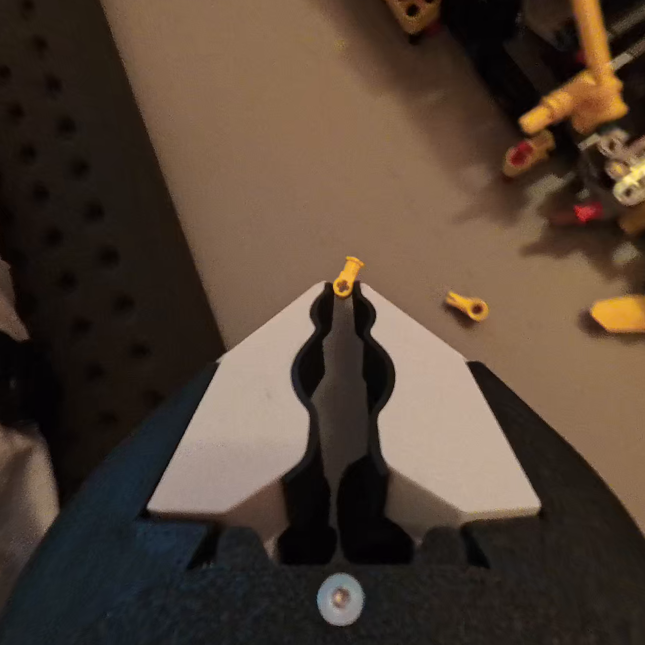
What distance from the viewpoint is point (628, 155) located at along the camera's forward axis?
0.119 m

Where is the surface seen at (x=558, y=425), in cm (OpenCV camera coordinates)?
(9.1, 3.9, 14.3)

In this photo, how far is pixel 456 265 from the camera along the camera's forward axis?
15.7 centimetres

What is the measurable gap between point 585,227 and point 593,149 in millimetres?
30

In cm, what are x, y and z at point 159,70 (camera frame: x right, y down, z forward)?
(-7.9, -12.4, 20.1)

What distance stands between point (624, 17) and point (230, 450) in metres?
0.157

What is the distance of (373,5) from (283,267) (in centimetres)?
12.2

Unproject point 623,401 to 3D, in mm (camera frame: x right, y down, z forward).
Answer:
(112, 29, 138)

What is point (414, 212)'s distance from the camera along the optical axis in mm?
163

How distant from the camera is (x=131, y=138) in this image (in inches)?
7.42

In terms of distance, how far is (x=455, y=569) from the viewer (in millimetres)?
51

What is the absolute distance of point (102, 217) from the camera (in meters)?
0.179

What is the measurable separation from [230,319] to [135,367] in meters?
0.043

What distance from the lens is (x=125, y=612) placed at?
5.0 cm

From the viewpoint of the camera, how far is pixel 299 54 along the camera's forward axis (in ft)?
0.596

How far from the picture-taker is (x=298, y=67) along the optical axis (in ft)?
0.595

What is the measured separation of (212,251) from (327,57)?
0.101m
